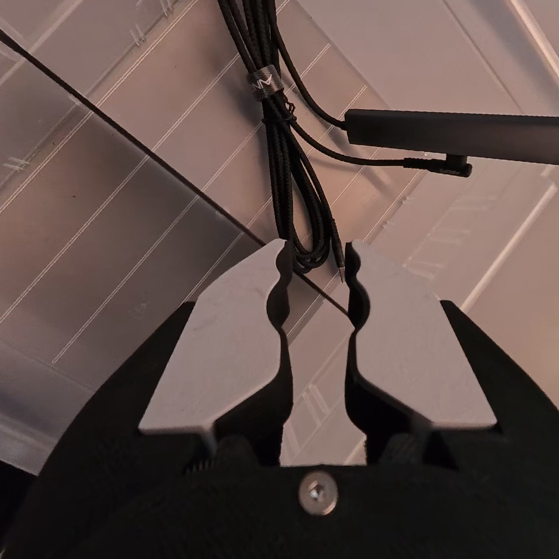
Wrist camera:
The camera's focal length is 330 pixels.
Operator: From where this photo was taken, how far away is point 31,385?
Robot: 0.216 m
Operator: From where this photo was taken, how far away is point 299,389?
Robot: 0.197 m
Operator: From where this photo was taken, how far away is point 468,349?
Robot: 0.075 m
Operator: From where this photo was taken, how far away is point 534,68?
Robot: 0.129 m
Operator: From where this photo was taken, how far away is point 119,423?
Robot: 0.070 m
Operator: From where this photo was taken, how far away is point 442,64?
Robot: 0.215 m
